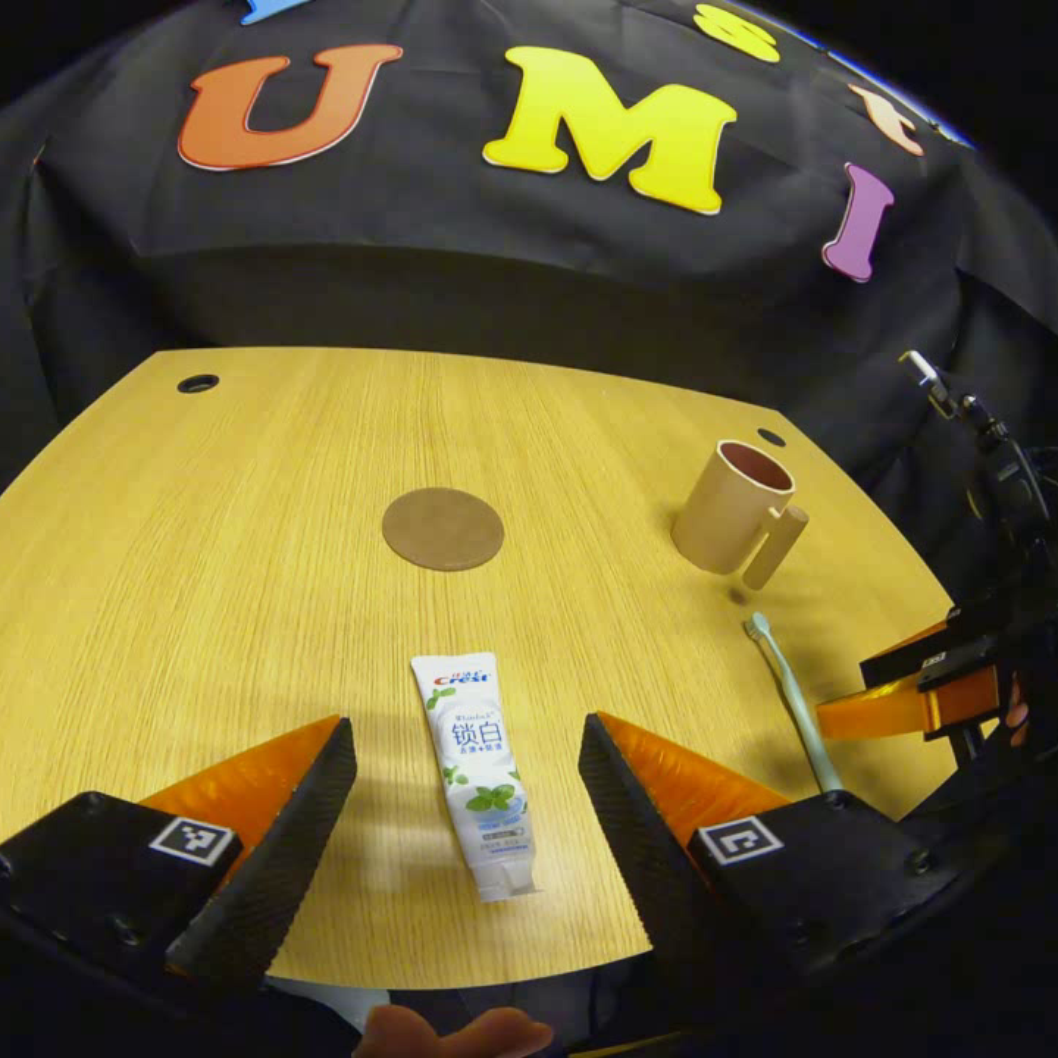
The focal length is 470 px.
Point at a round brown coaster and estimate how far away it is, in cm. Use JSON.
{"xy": [444, 529], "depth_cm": 34.1}
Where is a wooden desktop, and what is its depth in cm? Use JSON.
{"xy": [200, 560], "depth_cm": 28.0}
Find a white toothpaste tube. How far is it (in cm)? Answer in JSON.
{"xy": [478, 772], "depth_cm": 19.3}
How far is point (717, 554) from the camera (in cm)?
34.7
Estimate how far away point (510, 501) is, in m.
0.382
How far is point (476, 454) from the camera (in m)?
0.424
